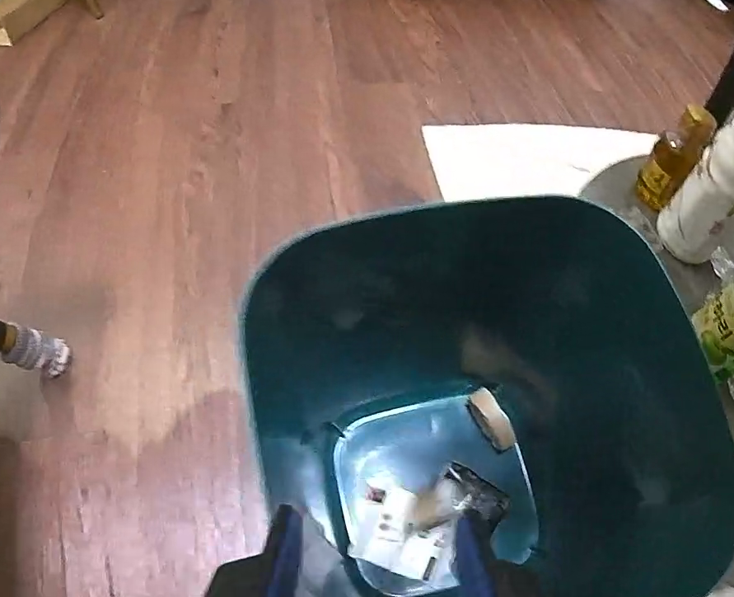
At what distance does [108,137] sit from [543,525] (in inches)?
31.82

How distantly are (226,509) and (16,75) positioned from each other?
1.074 meters

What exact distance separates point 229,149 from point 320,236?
49.9 centimetres

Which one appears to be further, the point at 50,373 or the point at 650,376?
the point at 50,373

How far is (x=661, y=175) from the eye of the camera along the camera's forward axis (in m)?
0.428

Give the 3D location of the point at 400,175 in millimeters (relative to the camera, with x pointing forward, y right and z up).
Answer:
(649, 43, 162)

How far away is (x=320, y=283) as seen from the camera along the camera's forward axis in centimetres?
28.1

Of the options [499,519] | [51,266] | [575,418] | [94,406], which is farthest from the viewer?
[51,266]

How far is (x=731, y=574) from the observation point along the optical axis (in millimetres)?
293

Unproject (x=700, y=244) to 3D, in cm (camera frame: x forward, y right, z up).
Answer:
(40.1, 31.0, 6.5)

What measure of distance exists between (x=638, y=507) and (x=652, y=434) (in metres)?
0.055

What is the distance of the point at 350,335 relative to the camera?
357mm

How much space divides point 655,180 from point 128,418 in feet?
1.958

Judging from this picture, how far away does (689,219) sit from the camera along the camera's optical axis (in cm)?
39.4

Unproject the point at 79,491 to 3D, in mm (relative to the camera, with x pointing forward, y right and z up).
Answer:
(451, -312, -192)

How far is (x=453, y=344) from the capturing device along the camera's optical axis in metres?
0.425

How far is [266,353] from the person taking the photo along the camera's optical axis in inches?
10.23

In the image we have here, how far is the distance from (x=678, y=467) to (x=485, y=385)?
0.832 ft

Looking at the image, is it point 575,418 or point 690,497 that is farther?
point 575,418

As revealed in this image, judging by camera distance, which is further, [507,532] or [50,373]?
[50,373]

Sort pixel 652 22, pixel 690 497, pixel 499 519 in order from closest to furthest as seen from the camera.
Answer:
pixel 690 497 → pixel 499 519 → pixel 652 22

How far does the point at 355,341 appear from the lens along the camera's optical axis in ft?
1.212

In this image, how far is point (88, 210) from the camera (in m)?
0.637
